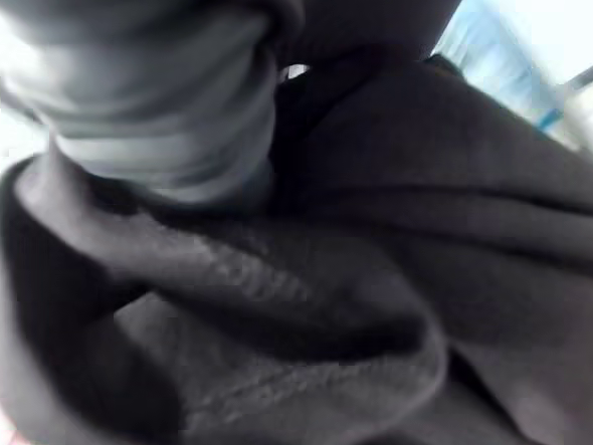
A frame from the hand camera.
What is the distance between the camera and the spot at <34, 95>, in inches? 2.6
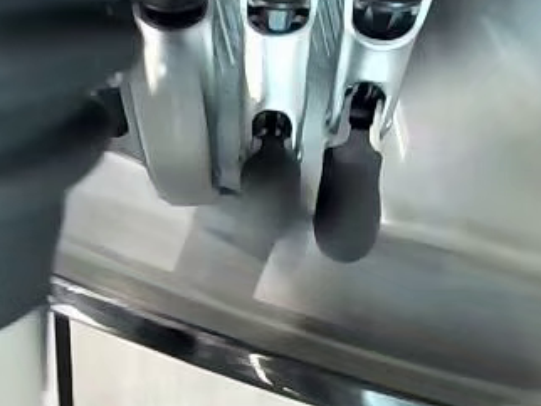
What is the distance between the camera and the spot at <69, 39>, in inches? 2.7
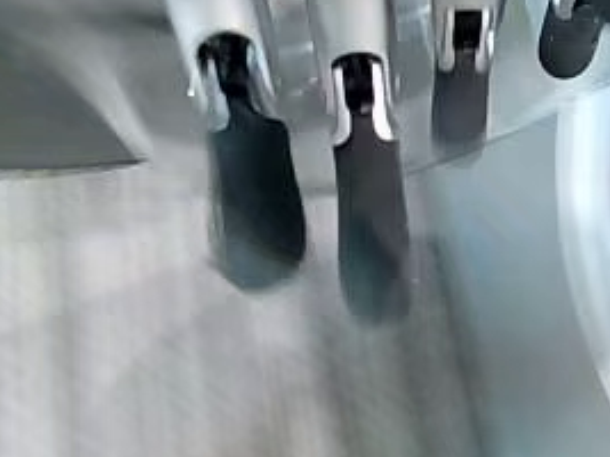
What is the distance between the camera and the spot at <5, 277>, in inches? 20.3
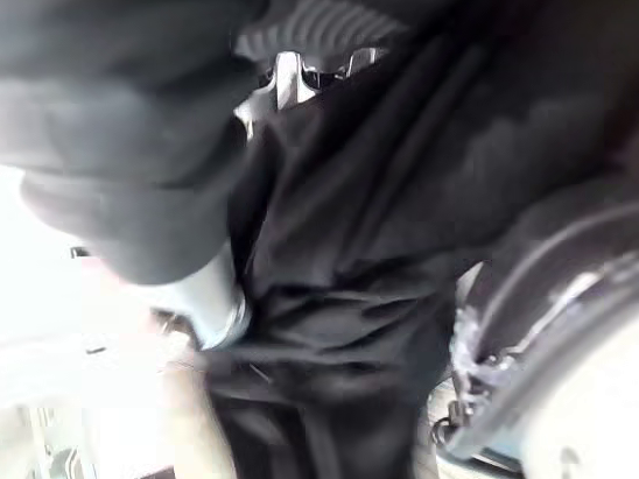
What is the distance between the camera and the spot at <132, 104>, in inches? 4.7
